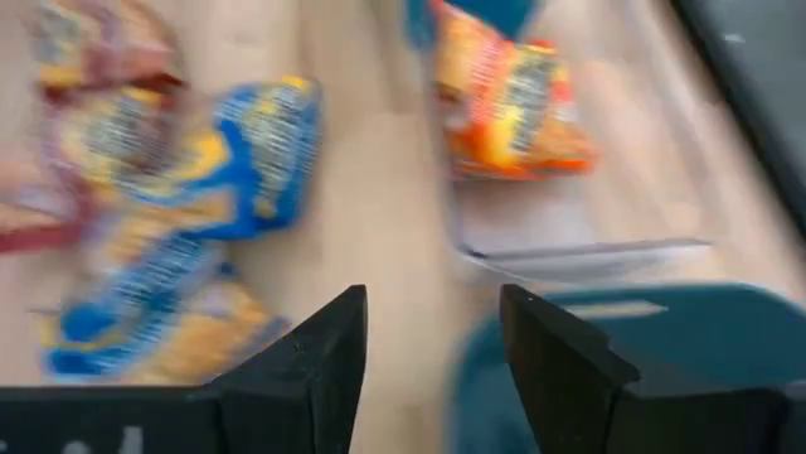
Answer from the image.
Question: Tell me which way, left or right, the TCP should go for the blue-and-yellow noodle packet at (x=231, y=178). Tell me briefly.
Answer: Confirmed: left.

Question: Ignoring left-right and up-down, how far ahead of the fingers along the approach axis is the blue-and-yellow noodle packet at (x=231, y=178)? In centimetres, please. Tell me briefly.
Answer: Estimated 17.6 cm.

